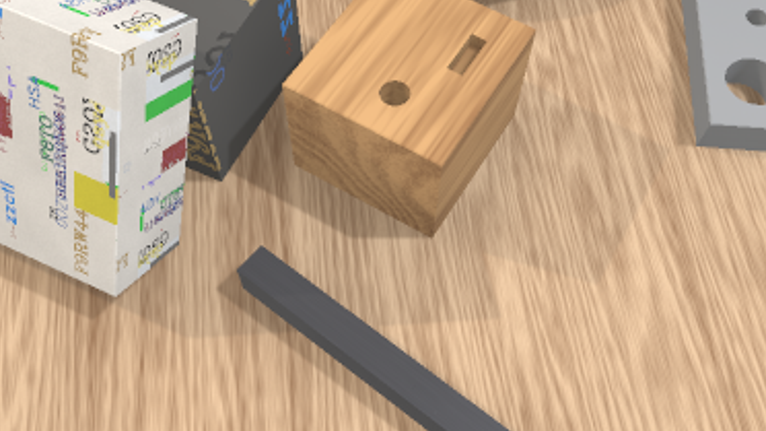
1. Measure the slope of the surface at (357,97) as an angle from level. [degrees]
0 degrees
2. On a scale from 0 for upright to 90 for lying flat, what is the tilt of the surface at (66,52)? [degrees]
29 degrees
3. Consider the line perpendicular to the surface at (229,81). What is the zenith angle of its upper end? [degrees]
90 degrees
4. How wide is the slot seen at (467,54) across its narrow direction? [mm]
6 millimeters
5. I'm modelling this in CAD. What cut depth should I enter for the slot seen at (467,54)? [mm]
6 millimeters
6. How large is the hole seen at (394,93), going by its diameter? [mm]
11 millimeters
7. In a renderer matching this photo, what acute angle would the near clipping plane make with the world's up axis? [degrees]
60 degrees
